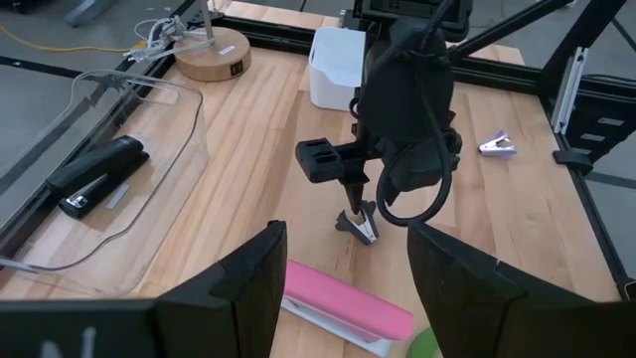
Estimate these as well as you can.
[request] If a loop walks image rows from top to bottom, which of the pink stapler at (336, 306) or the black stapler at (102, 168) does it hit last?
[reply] the pink stapler
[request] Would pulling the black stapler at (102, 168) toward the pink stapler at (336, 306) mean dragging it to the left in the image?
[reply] no
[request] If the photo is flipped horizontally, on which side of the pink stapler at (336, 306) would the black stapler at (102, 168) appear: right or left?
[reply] right
